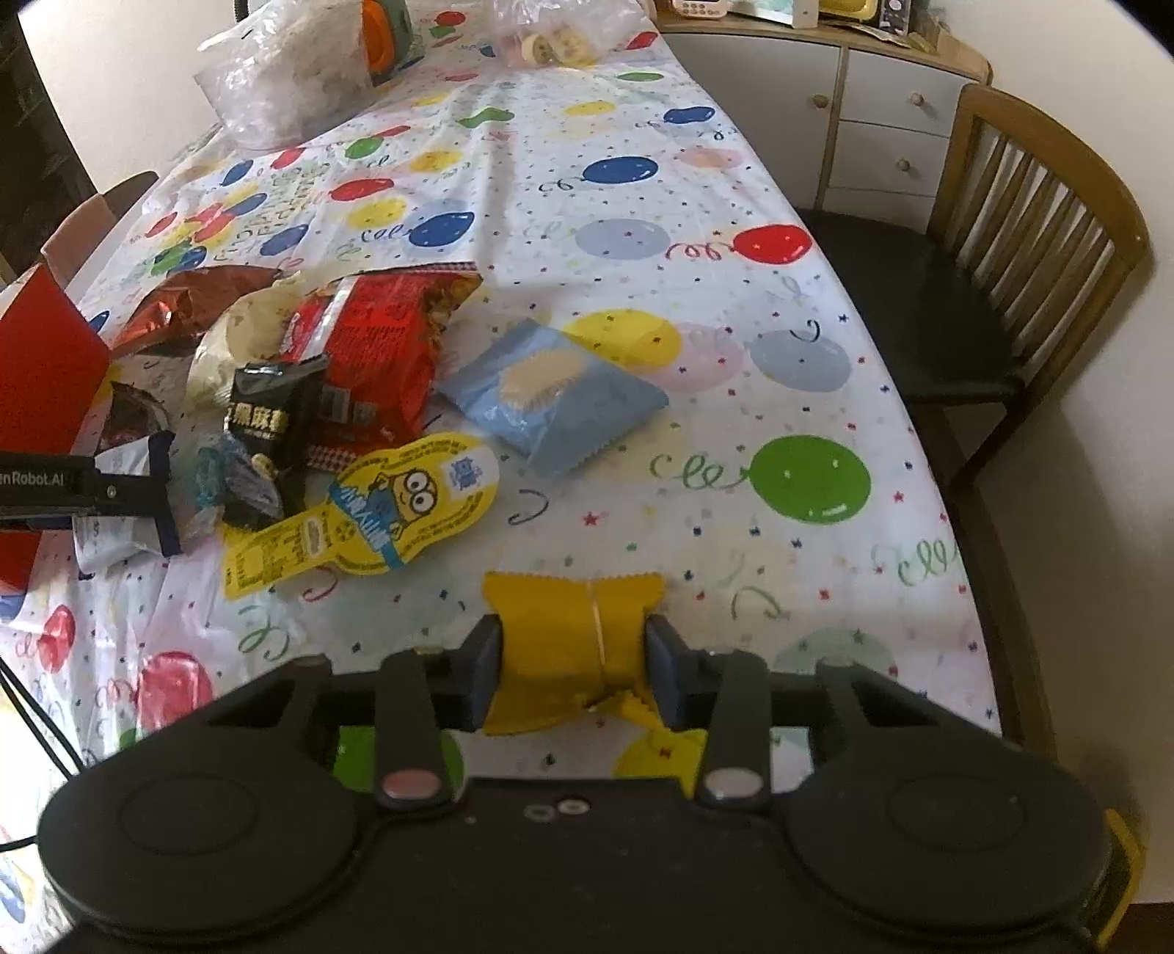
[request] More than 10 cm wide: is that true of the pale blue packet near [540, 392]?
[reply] No.
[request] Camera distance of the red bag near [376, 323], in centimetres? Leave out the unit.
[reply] 22.1
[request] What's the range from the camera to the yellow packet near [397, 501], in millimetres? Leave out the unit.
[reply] 197
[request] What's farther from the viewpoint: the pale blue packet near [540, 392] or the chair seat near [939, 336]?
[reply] chair seat
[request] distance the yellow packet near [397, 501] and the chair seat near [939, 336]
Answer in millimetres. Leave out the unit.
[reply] 794
